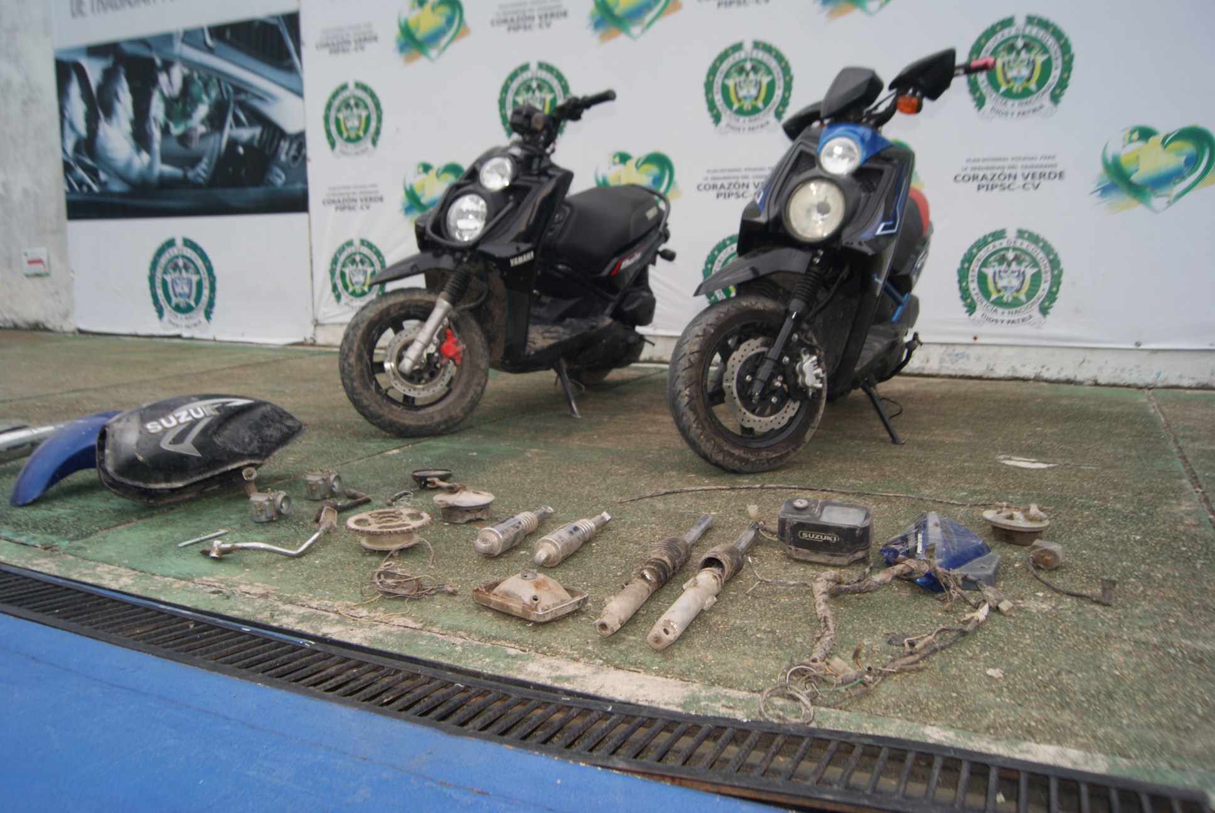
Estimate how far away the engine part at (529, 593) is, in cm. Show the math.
Opposite edges: (472, 591), (586, 598)
Actual span ≈ 18.9 cm
Apparent span = √((586 − 472)² + (598 − 591)²) = 114 px
Focal length ≈ 910 px
Depth = focal length × actual span / apparent span = 910 × 18.9 / 114 = 150.9 cm
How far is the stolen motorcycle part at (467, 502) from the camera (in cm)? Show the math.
Opposite edges: (435, 505), (495, 496)
Actual span ≈ 13.3 cm
Apparent span = √((495 − 435)² + (505 − 496)²) = 61 px
Depth = focal length × actual span / apparent span = 910 × 13.3 / 61 = 198.4 cm
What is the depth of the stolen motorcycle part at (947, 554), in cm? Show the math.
Opposite edges: (879, 551), (989, 548)
Actual span ≈ 19.2 cm
Apparent span = √((989 − 879)² + (551 − 548)²) = 110 px
Depth = focal length × actual span / apparent span = 910 × 19.2 / 110 = 158.8 cm
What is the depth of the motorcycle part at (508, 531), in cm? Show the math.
Opposite edges: (473, 545), (553, 512)
Actual span ≈ 17.3 cm
Apparent span = √((553 − 473)² + (545 − 512)²) = 87 px
Depth = focal length × actual span / apparent span = 910 × 17.3 / 87 = 181.0 cm
